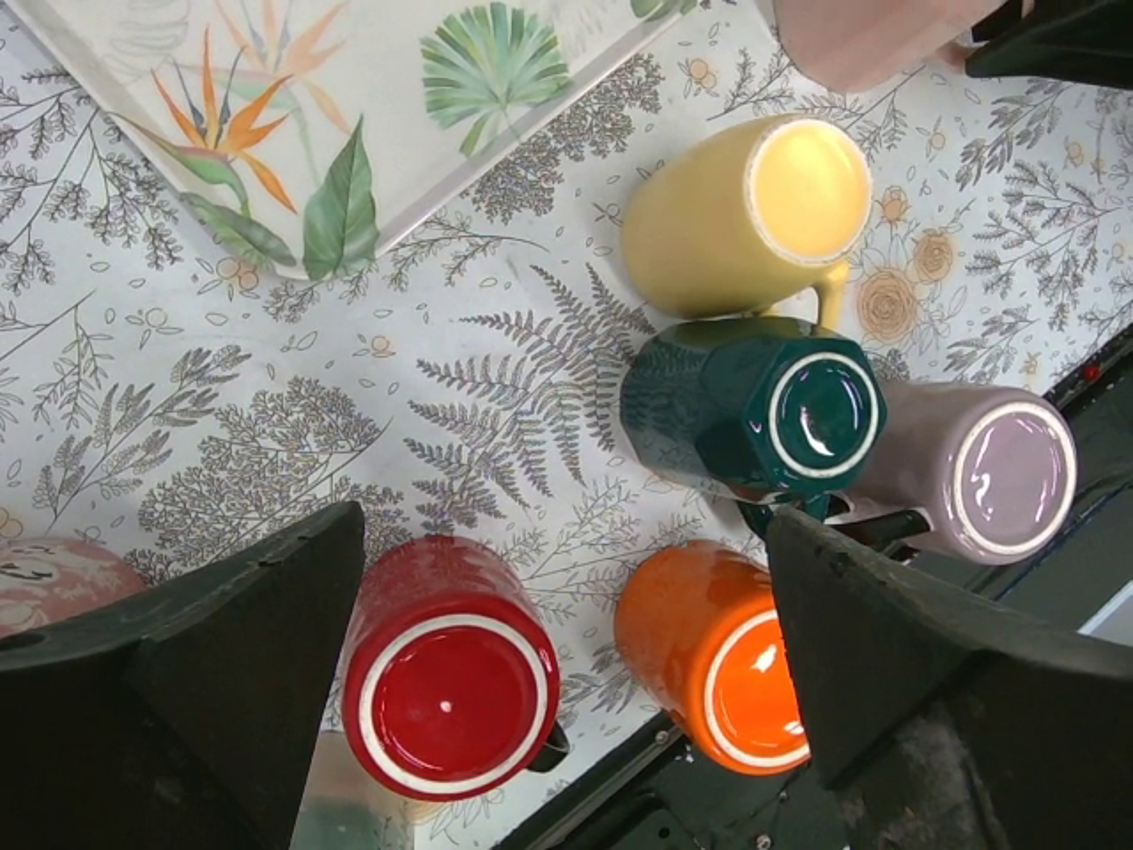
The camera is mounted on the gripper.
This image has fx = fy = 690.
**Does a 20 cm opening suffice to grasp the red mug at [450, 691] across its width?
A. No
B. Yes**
B

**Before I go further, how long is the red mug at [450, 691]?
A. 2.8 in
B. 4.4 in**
B

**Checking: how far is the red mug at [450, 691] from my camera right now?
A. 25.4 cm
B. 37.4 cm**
A

